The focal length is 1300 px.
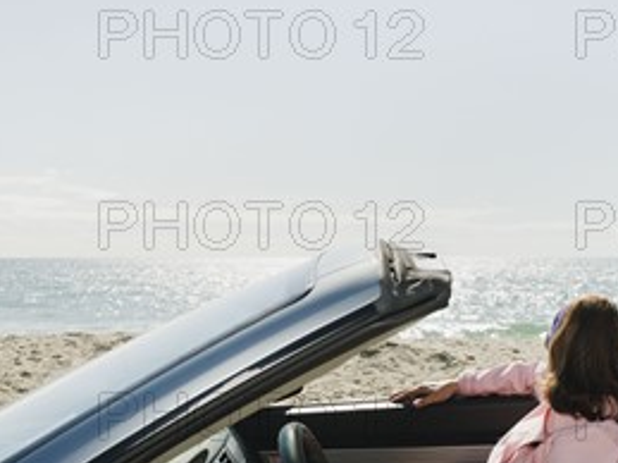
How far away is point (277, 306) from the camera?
2.23 metres

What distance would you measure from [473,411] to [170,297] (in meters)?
56.1

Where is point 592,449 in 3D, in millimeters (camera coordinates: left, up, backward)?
(-665, -511, -3018)

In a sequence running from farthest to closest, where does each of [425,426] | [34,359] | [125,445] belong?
1. [34,359]
2. [425,426]
3. [125,445]

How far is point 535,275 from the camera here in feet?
234

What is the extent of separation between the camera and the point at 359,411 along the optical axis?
3880 mm

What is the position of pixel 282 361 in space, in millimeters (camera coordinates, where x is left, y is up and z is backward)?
(42, -208, -2072)

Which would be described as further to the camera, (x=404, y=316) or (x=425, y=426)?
(x=425, y=426)

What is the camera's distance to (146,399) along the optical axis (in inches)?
81.8

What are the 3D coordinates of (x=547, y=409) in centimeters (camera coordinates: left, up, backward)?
(-59, -44, -319)

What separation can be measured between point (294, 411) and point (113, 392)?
174 centimetres

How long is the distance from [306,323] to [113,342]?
53.2ft

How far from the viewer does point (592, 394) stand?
10.3 ft

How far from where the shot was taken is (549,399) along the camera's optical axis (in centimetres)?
317

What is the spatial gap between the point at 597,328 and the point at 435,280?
115cm

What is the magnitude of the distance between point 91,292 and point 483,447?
5906cm

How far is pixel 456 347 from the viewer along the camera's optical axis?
54.6ft

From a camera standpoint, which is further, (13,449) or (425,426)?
(425,426)

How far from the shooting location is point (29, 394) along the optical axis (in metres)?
2.58

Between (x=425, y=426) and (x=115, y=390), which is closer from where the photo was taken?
(x=115, y=390)

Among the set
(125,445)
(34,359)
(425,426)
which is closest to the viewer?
(125,445)

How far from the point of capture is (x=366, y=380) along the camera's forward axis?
12.4m

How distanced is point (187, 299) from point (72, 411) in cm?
5709
